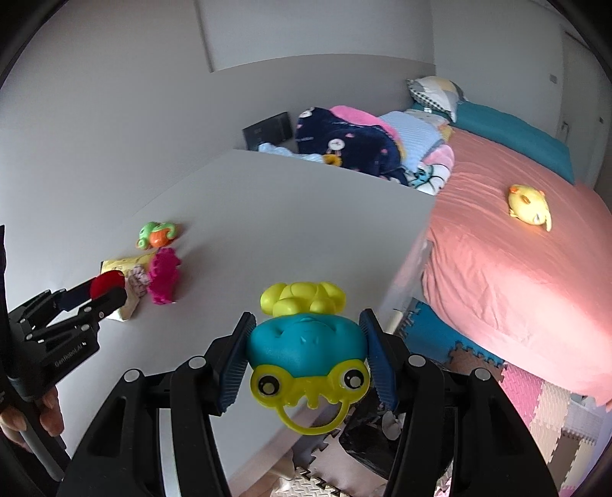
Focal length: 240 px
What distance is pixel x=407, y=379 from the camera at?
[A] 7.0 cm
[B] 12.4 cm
[A]
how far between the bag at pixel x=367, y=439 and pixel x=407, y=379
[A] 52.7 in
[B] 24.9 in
[B]
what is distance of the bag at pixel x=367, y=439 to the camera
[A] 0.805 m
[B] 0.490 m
[B]
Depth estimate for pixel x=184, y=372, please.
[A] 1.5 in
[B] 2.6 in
[B]
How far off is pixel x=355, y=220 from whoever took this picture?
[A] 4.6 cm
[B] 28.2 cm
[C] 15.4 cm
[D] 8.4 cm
[B]
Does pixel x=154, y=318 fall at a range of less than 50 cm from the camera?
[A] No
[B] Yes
[B]
